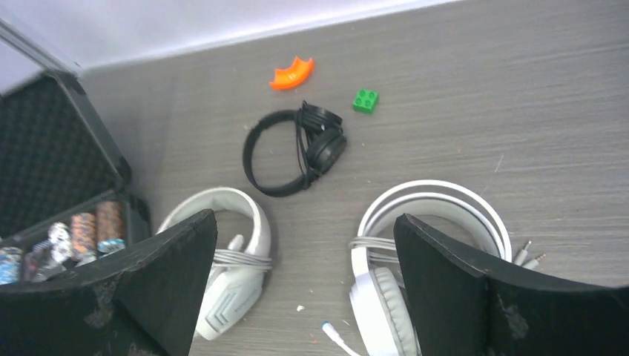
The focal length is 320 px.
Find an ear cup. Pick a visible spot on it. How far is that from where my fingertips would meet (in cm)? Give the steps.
Where the fingertips would meet: at (304, 220), depth ≈ 14.9 cm
Ear cup: at (326, 147), depth ≈ 45.0 cm
Ahead = object depth - fingertip depth = 45.0 - 14.9 = 30.1 cm
Right of the fingertips ≈ 2.6 cm
Down from the fingertips ≈ -6.6 cm
Total distance = √(ahead² + right² + down²) = √(30.1² + 2.6² + (-6.6)²) = 30.9 cm
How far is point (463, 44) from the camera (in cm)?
52.5
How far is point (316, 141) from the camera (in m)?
0.451
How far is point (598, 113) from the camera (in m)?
0.429
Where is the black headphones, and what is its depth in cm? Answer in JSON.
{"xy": [315, 120], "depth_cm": 47.2}
